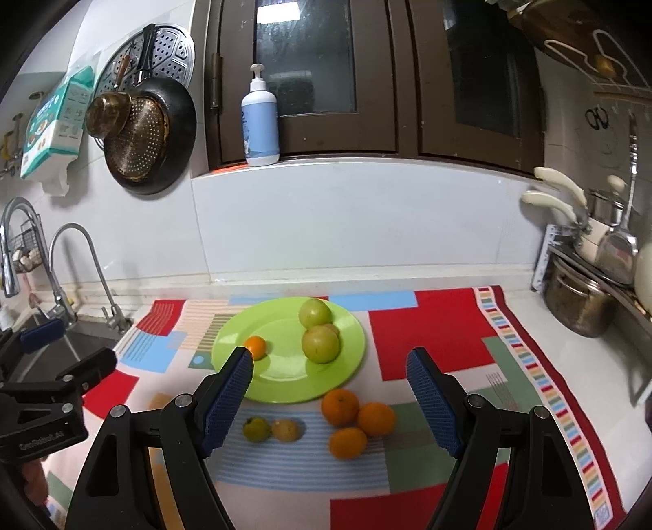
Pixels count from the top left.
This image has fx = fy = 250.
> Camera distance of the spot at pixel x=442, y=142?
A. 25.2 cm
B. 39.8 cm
B. 39.8 cm
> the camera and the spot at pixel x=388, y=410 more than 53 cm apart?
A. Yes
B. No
B. No
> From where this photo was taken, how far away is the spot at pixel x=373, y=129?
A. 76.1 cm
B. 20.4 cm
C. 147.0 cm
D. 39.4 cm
D. 39.4 cm
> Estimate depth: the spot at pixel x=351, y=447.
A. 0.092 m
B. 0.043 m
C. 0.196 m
C. 0.196 m
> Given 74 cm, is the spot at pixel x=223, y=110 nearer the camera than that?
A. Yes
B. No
A. Yes
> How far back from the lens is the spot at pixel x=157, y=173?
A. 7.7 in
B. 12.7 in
B. 12.7 in
